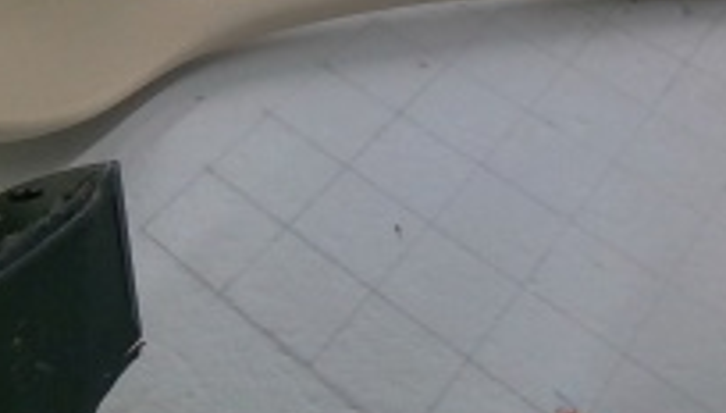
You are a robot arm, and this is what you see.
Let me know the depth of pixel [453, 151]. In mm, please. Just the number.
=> 176
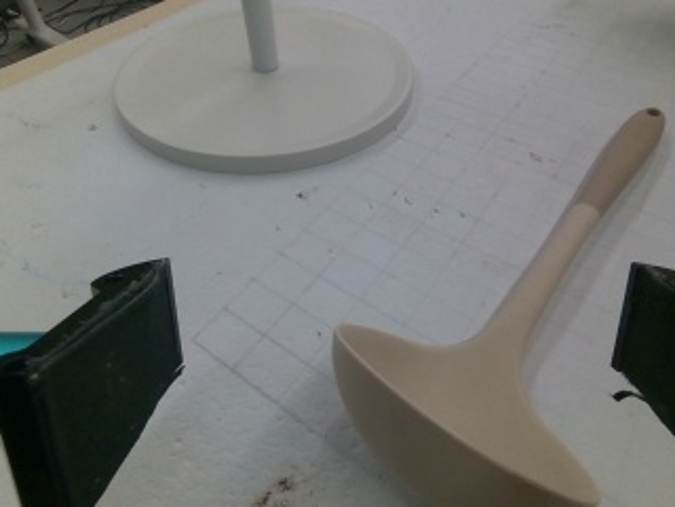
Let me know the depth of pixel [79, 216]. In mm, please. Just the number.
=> 247
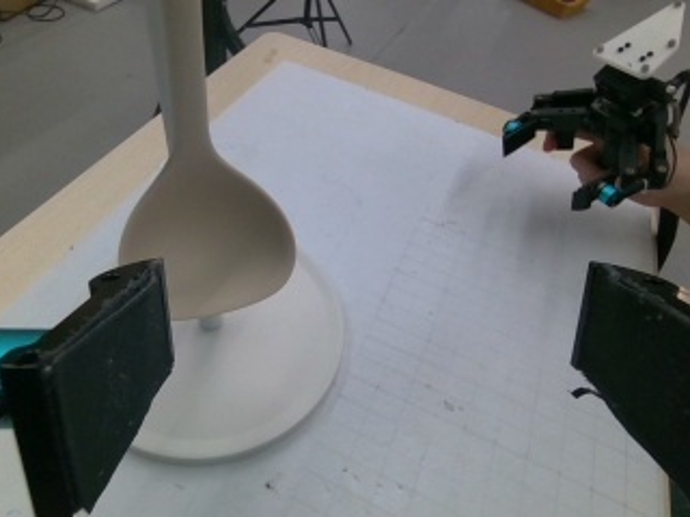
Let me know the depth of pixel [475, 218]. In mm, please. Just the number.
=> 501
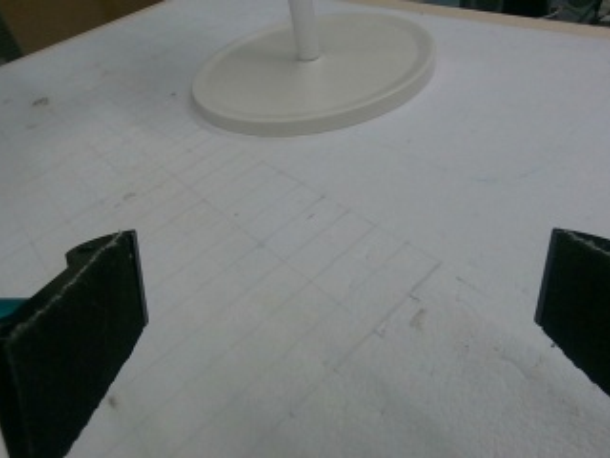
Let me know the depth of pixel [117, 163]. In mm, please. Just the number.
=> 306
